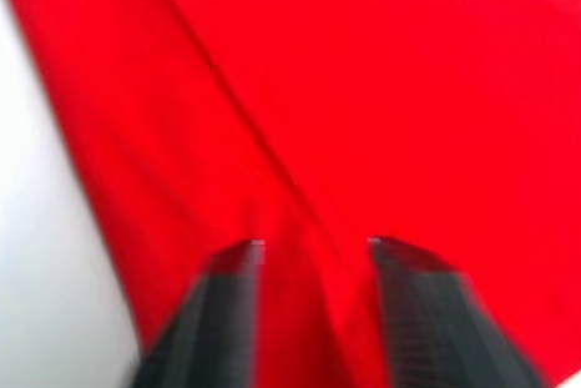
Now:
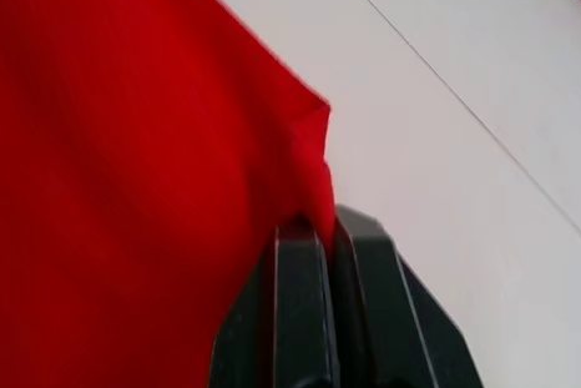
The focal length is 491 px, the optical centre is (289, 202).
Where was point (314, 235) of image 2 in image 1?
on the gripper
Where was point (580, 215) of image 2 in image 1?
out of view
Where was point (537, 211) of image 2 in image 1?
out of view
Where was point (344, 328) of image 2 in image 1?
on the gripper
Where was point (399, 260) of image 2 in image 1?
on the gripper
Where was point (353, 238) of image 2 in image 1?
on the gripper
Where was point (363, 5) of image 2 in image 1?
out of view
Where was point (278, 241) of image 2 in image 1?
on the gripper
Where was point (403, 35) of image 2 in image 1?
out of view
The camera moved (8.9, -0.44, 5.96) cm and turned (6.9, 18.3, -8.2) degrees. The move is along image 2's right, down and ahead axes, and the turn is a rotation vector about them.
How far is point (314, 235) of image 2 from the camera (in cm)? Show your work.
Match in image 1: it moves with the camera, so can't triangulate
Estimated depth ≈ 7.6 cm
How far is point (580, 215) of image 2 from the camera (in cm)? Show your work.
Match in image 1: out of view, so can't triangulate
Estimated depth ≈ 26.3 cm
